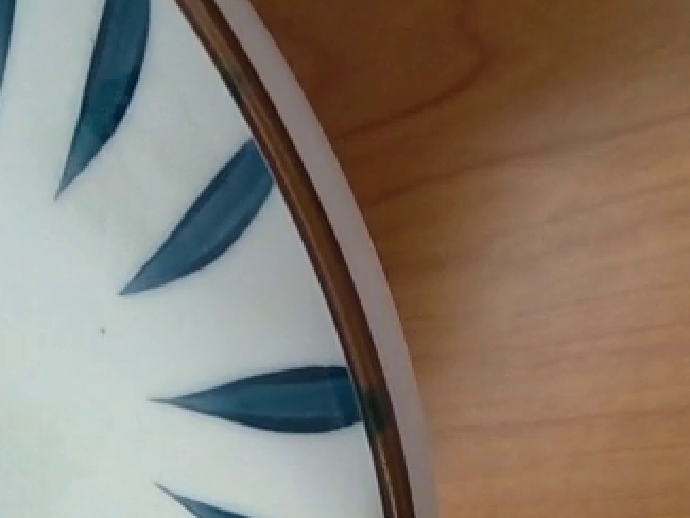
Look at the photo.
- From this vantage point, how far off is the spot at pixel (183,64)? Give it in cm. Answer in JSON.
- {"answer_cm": 10.3}
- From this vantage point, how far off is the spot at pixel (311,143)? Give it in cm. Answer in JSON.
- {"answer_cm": 8.2}
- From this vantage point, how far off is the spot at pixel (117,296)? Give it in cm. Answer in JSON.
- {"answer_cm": 12.6}
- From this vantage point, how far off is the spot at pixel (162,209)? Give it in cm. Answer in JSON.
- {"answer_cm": 11.4}
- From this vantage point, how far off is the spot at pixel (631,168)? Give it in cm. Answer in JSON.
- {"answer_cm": 14.7}
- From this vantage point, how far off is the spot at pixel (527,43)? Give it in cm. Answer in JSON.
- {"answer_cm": 14.3}
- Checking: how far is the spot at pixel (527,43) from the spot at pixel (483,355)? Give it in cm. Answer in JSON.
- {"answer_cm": 6.3}
